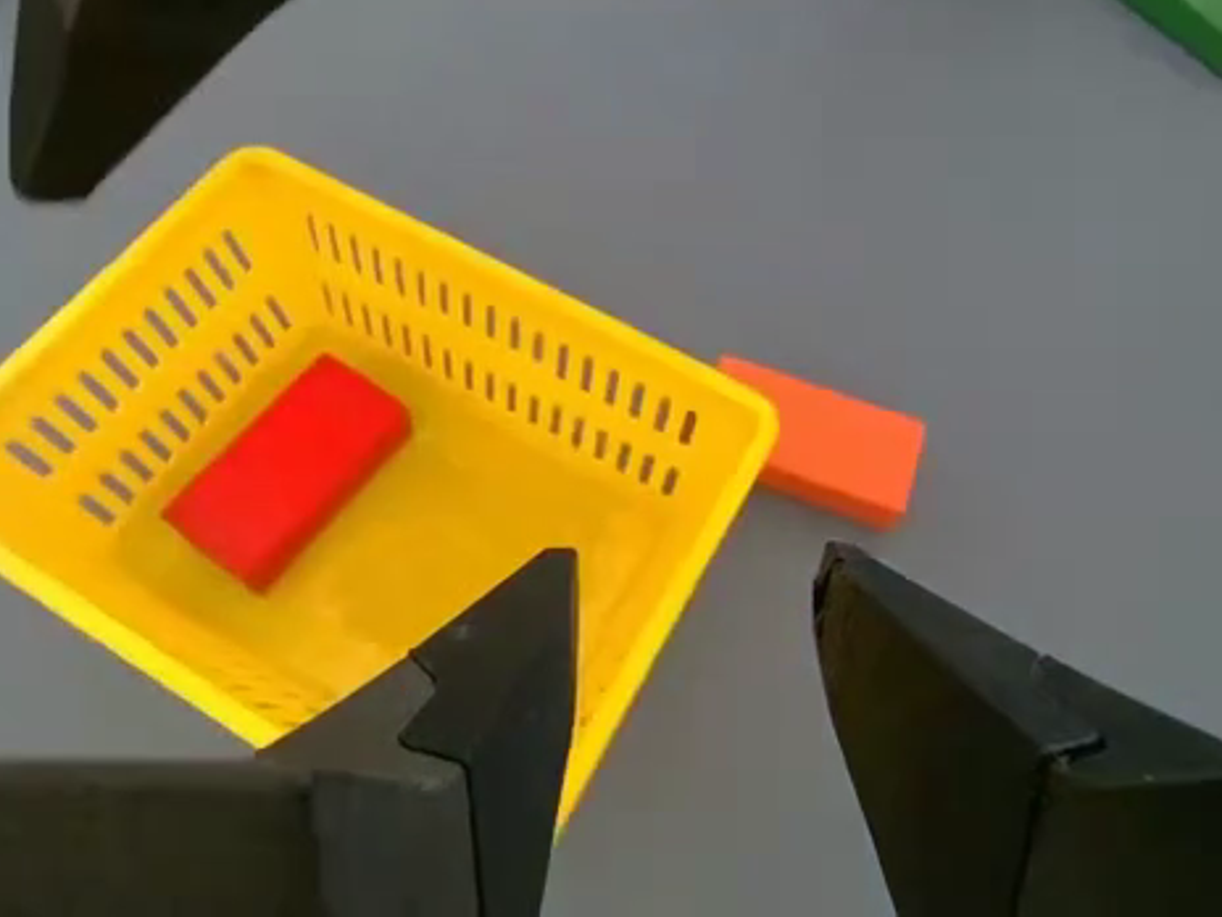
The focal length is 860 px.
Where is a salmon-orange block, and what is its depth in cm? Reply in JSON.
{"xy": [825, 444], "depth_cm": 23.6}
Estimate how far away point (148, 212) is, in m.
0.283
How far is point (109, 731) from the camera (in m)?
0.213
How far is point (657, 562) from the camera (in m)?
0.226
